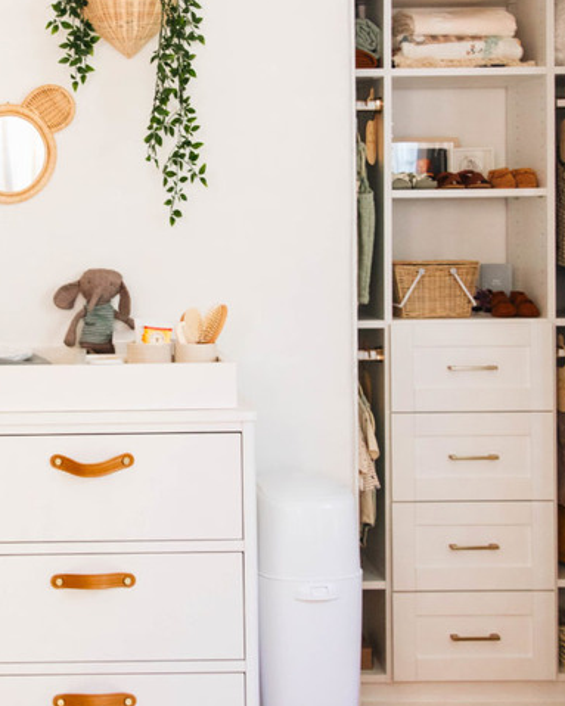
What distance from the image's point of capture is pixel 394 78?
349cm

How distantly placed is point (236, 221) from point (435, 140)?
0.94m

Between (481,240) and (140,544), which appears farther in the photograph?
(481,240)

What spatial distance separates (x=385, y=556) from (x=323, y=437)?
51cm

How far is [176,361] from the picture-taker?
251 cm

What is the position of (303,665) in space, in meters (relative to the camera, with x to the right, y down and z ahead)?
(0.04, 0.65, 2.46)

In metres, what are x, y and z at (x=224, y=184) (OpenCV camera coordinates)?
(-0.14, -0.41, 2.86)

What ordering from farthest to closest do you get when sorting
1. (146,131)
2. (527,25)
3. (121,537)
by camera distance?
(527,25) → (146,131) → (121,537)

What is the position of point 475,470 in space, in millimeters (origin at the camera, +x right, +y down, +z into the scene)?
(522, 322, 3244)

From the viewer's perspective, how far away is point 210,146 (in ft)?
9.37

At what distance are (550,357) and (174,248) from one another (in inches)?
43.5

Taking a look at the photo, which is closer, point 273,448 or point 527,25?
point 273,448

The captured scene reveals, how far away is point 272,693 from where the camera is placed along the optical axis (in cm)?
248

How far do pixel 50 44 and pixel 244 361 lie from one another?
2.96 ft

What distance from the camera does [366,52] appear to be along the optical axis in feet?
10.8

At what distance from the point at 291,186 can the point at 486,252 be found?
0.96 meters

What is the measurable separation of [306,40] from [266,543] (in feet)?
4.04

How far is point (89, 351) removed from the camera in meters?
2.73

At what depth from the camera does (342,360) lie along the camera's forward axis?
2.93m

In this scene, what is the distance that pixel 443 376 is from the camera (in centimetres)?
323

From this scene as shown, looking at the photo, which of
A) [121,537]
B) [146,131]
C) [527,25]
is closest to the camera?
[121,537]

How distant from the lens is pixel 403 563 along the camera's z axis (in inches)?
126

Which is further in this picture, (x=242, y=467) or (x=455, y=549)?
(x=455, y=549)
